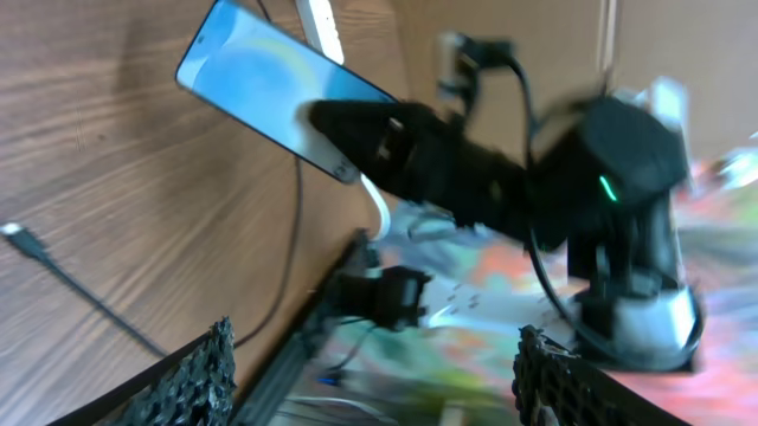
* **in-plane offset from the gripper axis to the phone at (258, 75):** Left: 8.8 centimetres, then up: 4.0 centimetres
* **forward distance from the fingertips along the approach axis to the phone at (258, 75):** 22.5 centimetres
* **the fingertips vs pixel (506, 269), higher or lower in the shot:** Lower
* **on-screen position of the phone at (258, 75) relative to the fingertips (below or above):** Above
